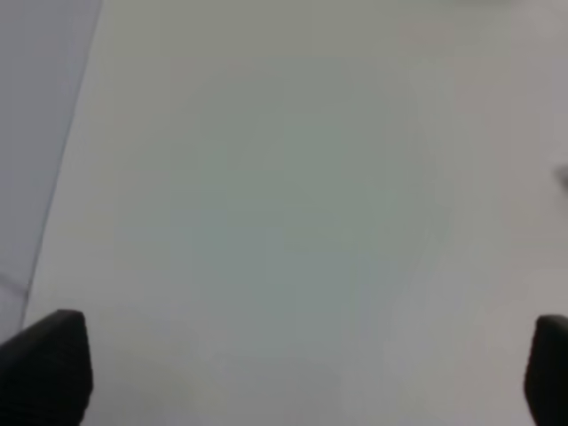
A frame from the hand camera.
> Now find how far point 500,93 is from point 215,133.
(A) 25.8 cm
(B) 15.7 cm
(A)
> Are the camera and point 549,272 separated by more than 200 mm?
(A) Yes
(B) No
(A)
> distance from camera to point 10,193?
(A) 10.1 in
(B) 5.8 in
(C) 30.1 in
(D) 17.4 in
(D)
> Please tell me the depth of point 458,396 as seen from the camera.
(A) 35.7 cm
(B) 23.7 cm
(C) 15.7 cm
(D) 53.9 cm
(A)
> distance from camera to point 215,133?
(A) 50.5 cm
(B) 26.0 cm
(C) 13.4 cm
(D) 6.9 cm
(A)
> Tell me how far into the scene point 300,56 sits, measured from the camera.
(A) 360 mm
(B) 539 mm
(B)
